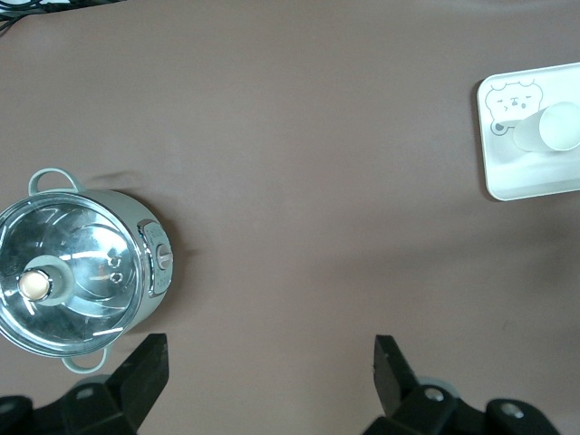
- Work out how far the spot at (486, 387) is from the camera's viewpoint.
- 65.6 centimeters
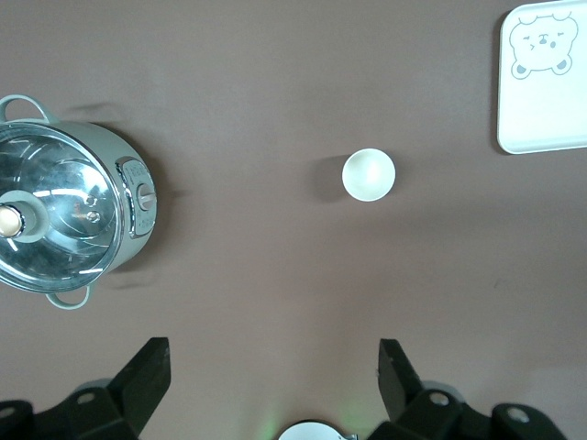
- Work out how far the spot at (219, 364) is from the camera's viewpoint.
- 69.3 centimeters
